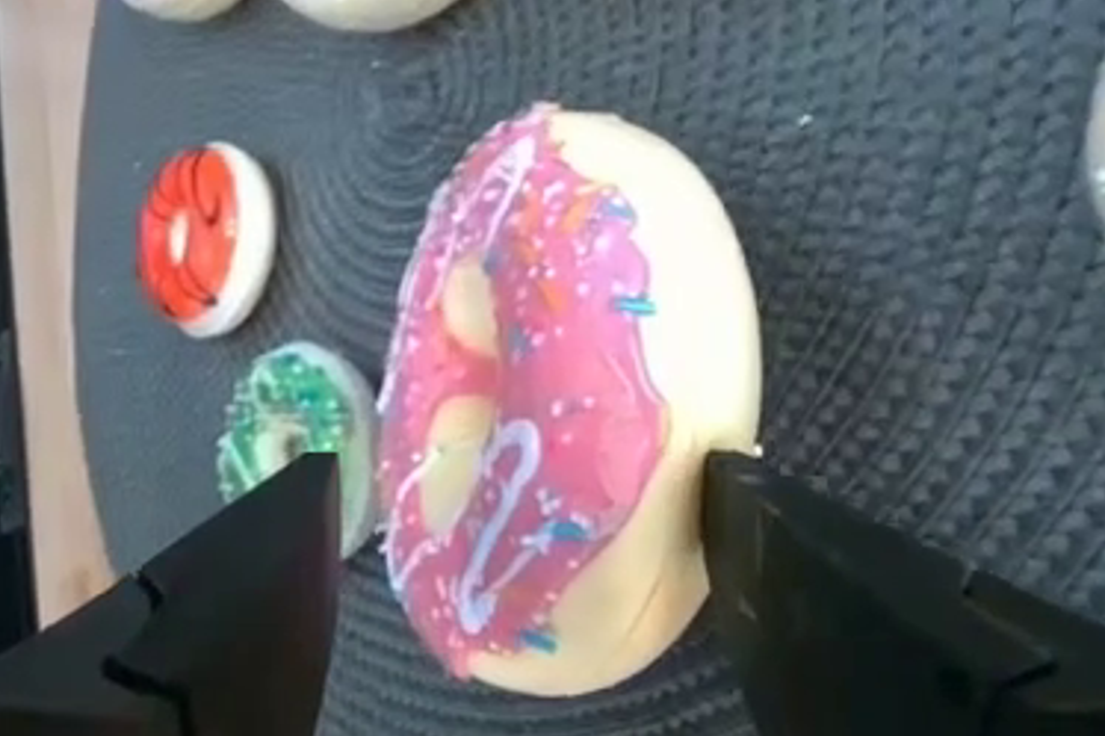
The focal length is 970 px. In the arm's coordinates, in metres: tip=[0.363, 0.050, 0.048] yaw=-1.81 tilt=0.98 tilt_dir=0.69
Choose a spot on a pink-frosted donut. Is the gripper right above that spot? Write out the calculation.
Pink-frosted donut: at (559, 394)
Going straight down, the gripper lands at: (554, 492)
Gap right in the image ≈ 0.000 m
Gap up in the image ≈ 0.011 m
Image right, in the arm's axes = (cos(yaw), sin(yaw)) = (cos(-1.81), sin(-1.81)) = (-0.237, -0.972)
Image up, in the arm's axes = (-sin(yaw), cos(yaw)) = (0.972, -0.237)
Move = gap right × image right + gap up × image up = 0.000 × (-0.237, -0.972) + 0.011 × (0.972, -0.237) = (0.011, -0.003) m
Target = tip + move = (0.363, 0.050) + (0.011, -0.003) = (0.374, 0.047) m
Length of the move = √(0.011² + (-0.003)²) = 0.011 m
Lined up (within 0.02 m)? 0.011 < 0.02, so yes
